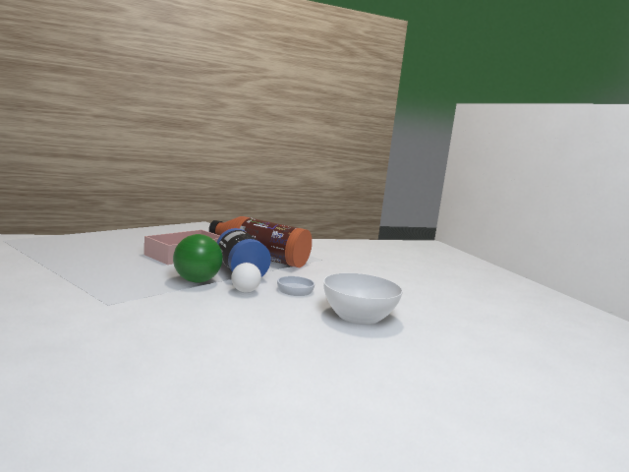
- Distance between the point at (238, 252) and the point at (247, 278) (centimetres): 6.1
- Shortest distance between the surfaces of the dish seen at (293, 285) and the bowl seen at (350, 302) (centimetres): 4.2
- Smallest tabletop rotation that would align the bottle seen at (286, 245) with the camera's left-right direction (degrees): 27
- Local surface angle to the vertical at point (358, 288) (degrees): 27
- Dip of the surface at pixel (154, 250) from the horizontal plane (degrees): 90
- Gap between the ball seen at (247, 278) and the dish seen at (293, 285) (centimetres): 2.6
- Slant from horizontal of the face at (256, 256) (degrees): 90
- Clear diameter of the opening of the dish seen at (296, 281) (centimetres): 4.9
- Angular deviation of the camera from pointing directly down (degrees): 78
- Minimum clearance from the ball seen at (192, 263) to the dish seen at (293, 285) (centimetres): 8.0
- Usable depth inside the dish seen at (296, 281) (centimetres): 1.0
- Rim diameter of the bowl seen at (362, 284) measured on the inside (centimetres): 9.7
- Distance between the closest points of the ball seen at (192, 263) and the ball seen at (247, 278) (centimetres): 2.2
